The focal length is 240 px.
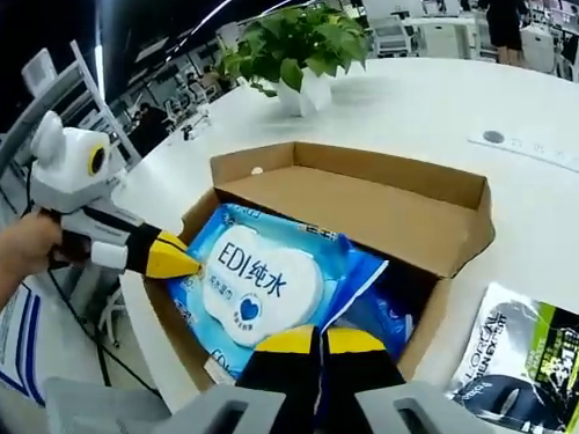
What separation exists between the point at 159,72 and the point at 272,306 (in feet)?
22.796

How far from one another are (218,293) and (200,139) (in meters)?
0.886

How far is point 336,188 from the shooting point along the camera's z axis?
0.943 feet

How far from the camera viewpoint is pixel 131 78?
4517 millimetres

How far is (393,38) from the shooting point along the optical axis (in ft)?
7.376

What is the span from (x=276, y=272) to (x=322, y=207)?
93mm

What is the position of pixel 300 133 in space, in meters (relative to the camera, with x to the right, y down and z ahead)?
(0.022, -0.192, 0.539)

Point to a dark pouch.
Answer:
[534,355]

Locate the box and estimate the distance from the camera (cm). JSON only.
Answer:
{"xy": [412, 195], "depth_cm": 26.0}

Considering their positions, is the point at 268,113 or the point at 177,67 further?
the point at 177,67

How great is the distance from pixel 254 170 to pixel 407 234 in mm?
251

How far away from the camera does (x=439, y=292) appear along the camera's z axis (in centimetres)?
11.5

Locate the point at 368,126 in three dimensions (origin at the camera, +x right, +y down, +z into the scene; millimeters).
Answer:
(154, -182, 445)

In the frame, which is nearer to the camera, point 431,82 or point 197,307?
point 197,307

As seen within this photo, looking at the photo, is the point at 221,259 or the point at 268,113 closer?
the point at 221,259

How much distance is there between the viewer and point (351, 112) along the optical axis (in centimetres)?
52.3

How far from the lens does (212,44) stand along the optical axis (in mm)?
5078

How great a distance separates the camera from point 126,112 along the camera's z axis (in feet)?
15.769

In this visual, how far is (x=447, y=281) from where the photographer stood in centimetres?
11.7
